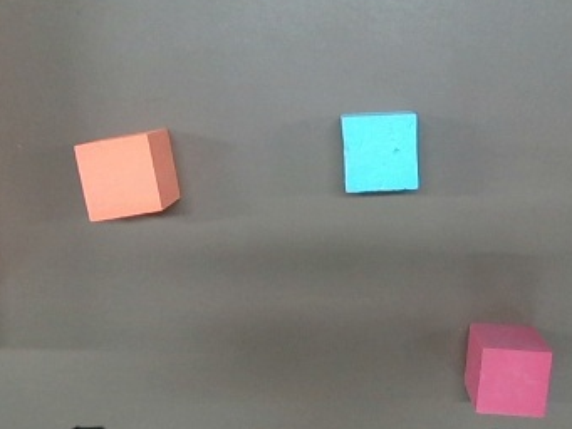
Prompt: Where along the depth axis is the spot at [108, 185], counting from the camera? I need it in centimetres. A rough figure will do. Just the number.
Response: 52

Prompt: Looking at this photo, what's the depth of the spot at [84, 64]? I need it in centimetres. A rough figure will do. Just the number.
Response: 57

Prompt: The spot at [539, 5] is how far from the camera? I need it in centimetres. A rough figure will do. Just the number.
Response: 52

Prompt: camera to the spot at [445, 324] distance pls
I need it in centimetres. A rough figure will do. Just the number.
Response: 58

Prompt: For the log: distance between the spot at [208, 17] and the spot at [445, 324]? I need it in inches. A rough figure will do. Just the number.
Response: 13

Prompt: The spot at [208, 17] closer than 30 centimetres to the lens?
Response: Nope

